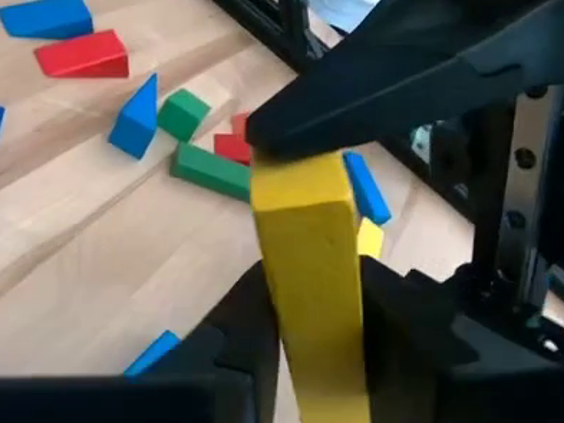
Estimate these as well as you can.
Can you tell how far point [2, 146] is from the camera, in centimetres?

It's roughly 26.5 centimetres from the lens.

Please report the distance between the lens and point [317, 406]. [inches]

3.7 inches or so.

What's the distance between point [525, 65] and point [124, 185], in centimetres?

25.9 centimetres or so.

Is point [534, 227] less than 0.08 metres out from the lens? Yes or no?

No

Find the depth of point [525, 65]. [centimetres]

That's 8.6 centimetres.

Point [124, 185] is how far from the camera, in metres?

Around 0.299 metres.

